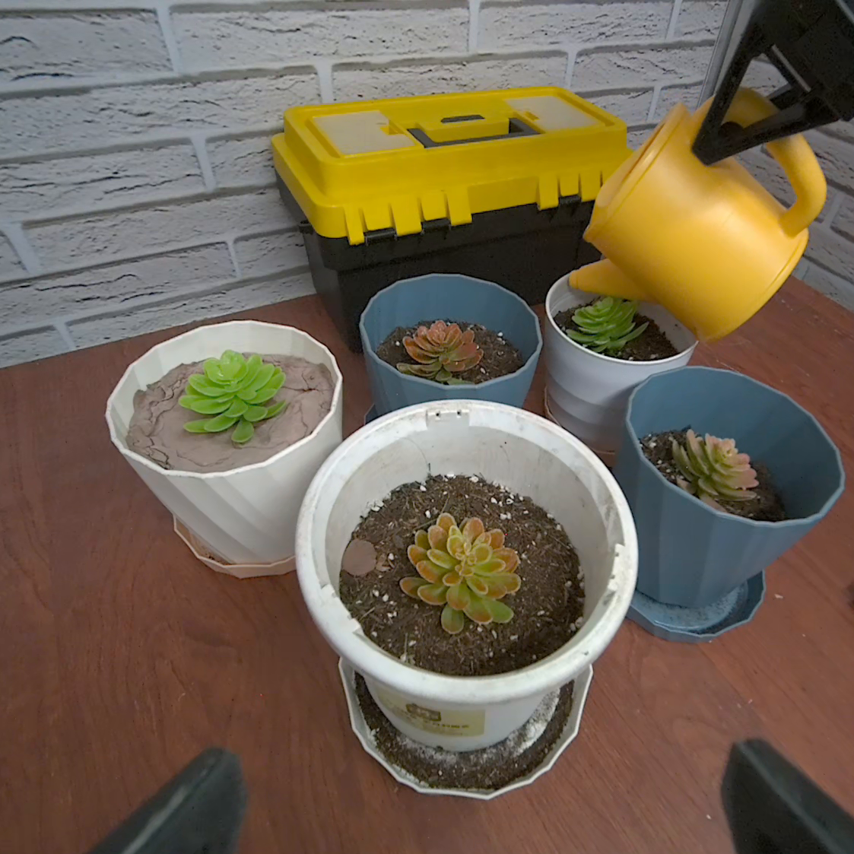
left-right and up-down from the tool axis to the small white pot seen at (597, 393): Right by 9.1 centimetres / down by 5.0 centimetres.
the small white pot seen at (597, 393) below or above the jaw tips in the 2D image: Above.
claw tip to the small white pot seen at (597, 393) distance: 35.7 centimetres.
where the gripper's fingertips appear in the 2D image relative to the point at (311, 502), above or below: Below.
